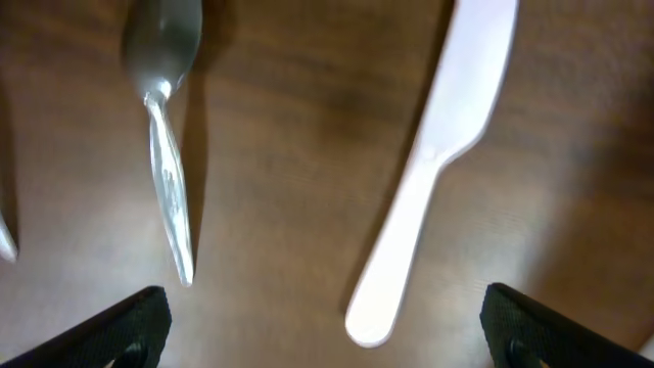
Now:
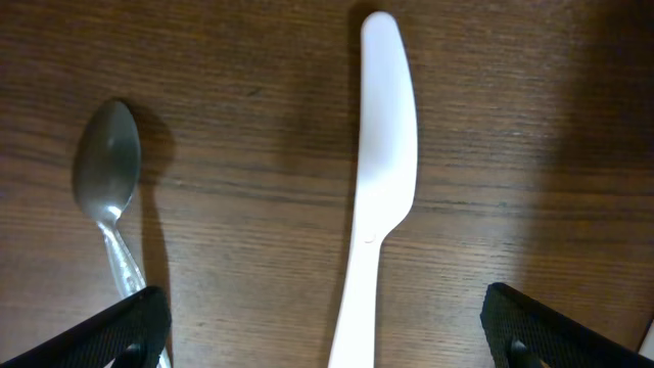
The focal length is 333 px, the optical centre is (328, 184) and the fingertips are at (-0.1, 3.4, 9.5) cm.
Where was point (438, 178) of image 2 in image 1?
[517, 105]
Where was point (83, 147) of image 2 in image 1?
[135, 10]
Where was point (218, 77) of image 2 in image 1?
out of view
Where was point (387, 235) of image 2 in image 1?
[447, 162]
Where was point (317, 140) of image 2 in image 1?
[397, 39]
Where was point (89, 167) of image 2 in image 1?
[140, 34]
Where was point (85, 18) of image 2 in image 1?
out of view
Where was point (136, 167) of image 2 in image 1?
[194, 44]
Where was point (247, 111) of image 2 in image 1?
out of view
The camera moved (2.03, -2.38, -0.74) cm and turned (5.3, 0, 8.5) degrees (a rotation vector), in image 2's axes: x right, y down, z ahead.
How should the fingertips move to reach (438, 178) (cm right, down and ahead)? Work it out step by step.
Match in image 1: (517, 105)
Lens distortion: small
With the camera's turn undone = (517, 105) rotated by (-5.3, 0, -8.5) degrees = (502, 111)
Disparity in y = 111 - 178 = -67 px
Pixels from centre = 111 - 184 = -73 px
Depth = (focal length * move down - pixels from centre * move ahead) / disparity = (333 * (-2.38) - (-73) * (-0.74)) / (-67) = (-792.54 - 54.02) / (-67) = -846.56 / (-67) = 12.6 cm
Right of the camera = (x - centre x) * depth / focal length = (438 - 328) * 12.6 / 333 = 4.2 cm
Down from the camera = (y - centre y) * depth / focal length = (178 - 184) * 12.6 / 333 = -0.2 cm
From the fingertips = (right, down, depth) - fingertips = (4.2, -0.2, 12.6) - (-0.1, 3.4, 9.5) = (4.3, -3.6, 3.1) cm
Between the fingers? no
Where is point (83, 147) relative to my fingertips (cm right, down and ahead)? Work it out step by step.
Match in image 1: (135, 10)
Lens distortion: small
With the camera's turn undone = (135, 10) rotated by (-5.3, 0, -8.5) degrees = (122, 76)
Disparity in y = 76 - 147 = -71 px
Pixels from centre = 76 - 184 = -108 px
Depth = (focal length * move down - pixels from centre * move ahead) / disparity = (333 * (-2.38) - (-108) * (-0.74)) / (-71) = (-792.54 - 79.92) / (-71) = -872.46 / (-71) = 12.3 cm
Right of the camera ≈ -9.2 cm
Down from the camera ≈ -1.4 cm
From the fingertips = (right, down, depth) - fingertips = (-9.2, -1.4, 12.3) - (-0.1, 3.4, 9.5) = (-9.1, -4.8, 2.8) cm
Between the fingers? no
